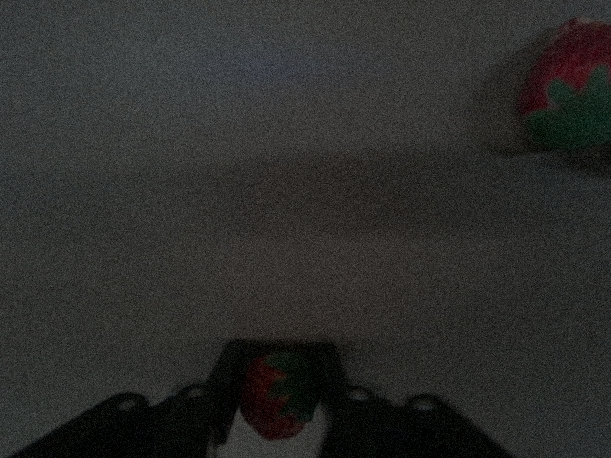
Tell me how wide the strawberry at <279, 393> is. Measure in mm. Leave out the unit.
29
